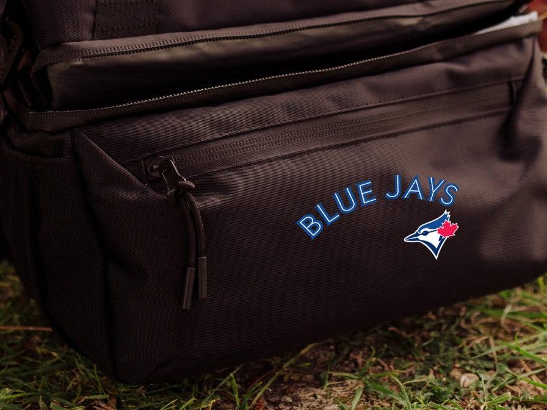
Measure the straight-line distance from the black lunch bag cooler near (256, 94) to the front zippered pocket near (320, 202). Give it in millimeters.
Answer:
70 mm
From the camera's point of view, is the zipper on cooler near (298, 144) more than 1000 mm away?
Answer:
no
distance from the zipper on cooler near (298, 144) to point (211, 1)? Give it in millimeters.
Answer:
92 mm
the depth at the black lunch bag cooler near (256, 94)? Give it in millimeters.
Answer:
609 mm
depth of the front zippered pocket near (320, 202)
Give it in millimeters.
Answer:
588 mm
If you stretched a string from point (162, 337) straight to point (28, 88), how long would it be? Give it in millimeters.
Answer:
153 mm
